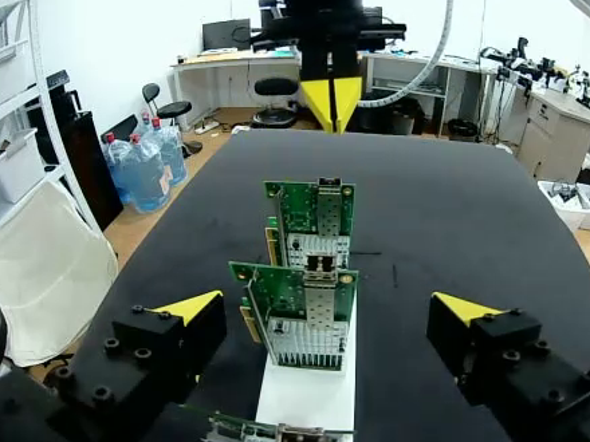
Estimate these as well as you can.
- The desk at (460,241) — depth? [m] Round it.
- 0.34m, roughly.
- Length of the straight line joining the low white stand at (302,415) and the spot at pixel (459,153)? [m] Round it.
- About 0.57m apart.
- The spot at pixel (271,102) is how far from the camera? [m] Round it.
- That's 2.99m.
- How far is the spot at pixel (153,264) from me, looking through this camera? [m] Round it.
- Its depth is about 0.34m.
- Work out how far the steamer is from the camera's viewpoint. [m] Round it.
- No steamer in view, so I can't say.
